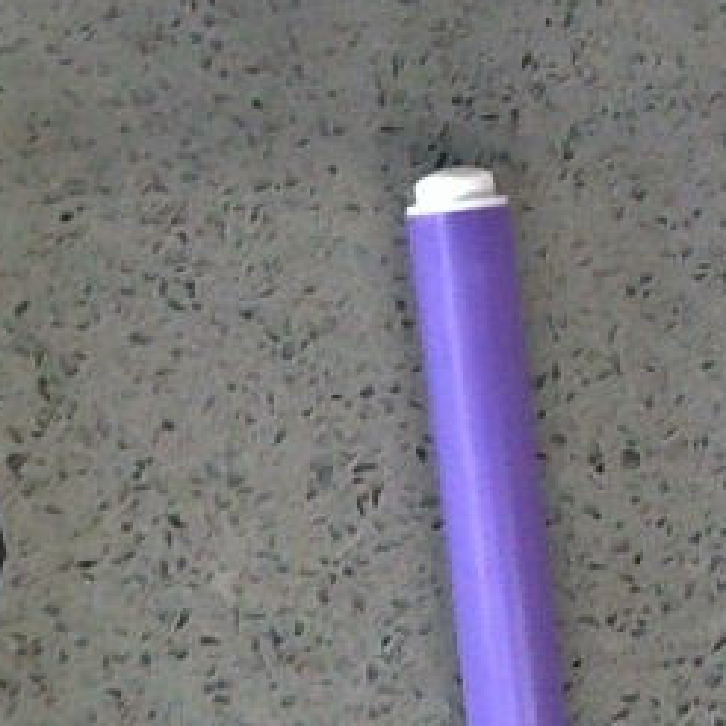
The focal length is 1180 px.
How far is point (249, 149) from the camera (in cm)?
18.1
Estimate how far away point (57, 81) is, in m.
0.178
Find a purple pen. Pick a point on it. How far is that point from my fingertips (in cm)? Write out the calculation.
Where the fingertips would meet: pixel (456, 517), depth ≈ 10.2 cm
Purple pen: pixel (470, 334), depth ≈ 17.4 cm
Ahead = object depth - fingertip depth = 17.4 - 10.2 = 7.2 cm
Right of the fingertips ≈ 0.8 cm
Down from the fingertips ≈ -1.2 cm
Straight-line distance = √(ahead² + right² + down²) = √(7.2² + 0.8² + (-1.2)²) = 7.3 cm
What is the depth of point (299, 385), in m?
0.182
